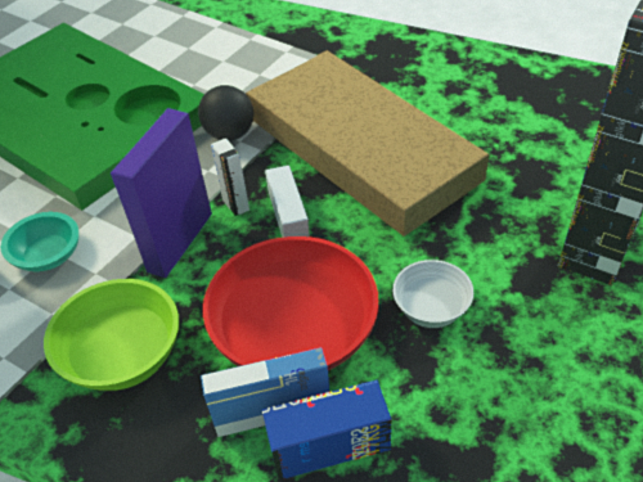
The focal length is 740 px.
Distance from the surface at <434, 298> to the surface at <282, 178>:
143 millimeters
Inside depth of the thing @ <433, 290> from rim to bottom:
11 millimeters
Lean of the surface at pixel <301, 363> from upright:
89 degrees
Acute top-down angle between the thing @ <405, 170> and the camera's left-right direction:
50 degrees
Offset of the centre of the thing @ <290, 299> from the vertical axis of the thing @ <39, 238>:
184 millimeters
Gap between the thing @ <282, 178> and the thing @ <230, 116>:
54 millimeters
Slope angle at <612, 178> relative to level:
90 degrees
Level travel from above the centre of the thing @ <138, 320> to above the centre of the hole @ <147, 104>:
224 millimeters
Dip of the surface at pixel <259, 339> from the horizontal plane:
0 degrees
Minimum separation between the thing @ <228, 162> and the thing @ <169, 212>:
14 millimeters
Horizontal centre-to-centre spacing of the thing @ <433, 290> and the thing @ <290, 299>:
91 millimeters
